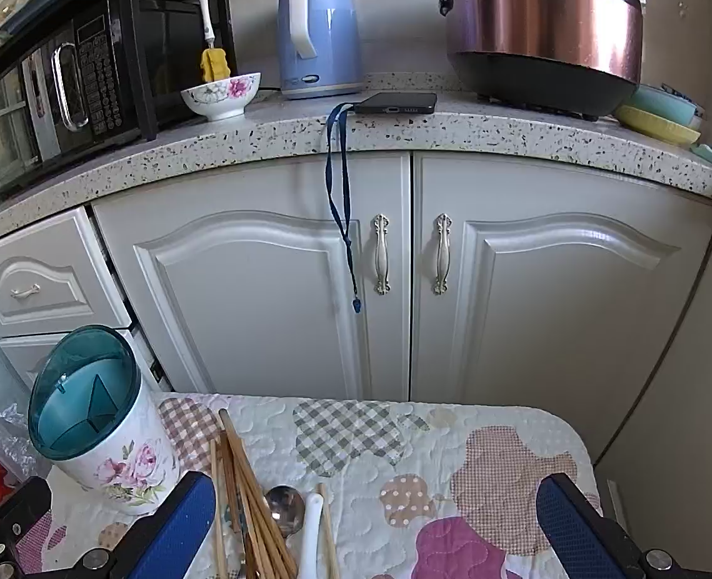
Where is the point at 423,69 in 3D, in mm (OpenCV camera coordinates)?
(136, -487, 732)

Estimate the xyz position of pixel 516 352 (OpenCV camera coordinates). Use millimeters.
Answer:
(243, 89, 542)

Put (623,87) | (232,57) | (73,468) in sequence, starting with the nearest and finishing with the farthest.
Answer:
(73,468) < (623,87) < (232,57)

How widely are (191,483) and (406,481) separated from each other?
0.830 feet

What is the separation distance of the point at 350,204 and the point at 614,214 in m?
0.326

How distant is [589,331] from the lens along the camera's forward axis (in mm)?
502

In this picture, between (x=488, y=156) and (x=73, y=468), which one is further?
(x=488, y=156)

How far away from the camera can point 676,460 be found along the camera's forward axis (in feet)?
1.422

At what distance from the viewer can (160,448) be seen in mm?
285

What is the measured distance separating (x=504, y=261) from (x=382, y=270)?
0.154m

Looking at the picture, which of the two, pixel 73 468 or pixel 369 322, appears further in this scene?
pixel 369 322

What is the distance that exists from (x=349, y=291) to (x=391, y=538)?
12.62 inches

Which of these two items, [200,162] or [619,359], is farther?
[619,359]

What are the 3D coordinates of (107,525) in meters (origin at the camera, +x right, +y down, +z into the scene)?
(-0.249, 0.213, 0.265)

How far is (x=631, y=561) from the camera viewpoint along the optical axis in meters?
0.049

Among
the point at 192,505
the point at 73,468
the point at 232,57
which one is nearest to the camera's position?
the point at 192,505

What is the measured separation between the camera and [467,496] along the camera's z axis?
0.281 meters

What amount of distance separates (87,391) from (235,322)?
10.96 inches

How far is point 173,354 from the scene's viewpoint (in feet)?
2.013

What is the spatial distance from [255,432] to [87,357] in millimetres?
187

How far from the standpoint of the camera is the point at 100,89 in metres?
0.442

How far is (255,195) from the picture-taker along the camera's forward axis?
445mm

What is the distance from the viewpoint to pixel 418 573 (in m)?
0.229
